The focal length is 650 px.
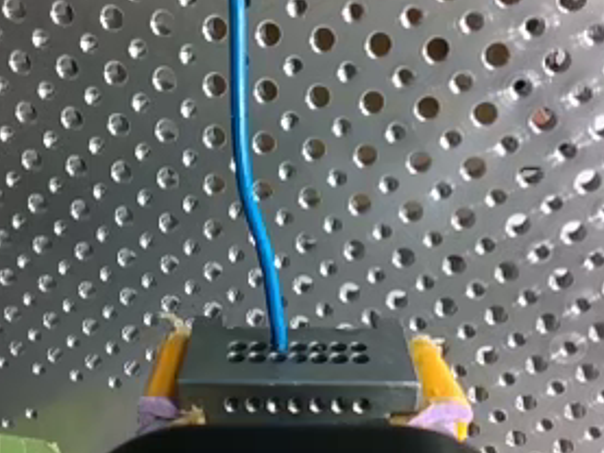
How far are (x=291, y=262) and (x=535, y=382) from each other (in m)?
0.110

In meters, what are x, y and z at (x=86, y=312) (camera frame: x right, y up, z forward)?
(-0.099, -0.039, 0.297)

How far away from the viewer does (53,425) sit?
1.078 ft

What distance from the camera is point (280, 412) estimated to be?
113 mm

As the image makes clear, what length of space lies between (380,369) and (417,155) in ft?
0.481

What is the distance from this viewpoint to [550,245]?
242 millimetres

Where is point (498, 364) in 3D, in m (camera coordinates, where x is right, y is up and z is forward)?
(0.079, -0.056, 0.265)

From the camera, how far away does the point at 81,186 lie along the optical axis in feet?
0.889

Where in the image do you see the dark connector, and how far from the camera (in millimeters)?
(295, 397), 111 millimeters

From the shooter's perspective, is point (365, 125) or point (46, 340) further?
point (46, 340)

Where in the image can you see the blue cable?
(249, 197)

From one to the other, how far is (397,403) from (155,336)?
0.202 meters

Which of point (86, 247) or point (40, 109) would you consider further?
point (86, 247)

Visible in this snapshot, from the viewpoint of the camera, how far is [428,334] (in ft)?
0.878

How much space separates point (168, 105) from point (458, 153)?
0.108m

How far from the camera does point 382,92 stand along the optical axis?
9.14 inches

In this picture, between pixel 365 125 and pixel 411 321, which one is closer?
pixel 365 125

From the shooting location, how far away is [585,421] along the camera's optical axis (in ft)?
0.880

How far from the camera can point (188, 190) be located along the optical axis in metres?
0.263
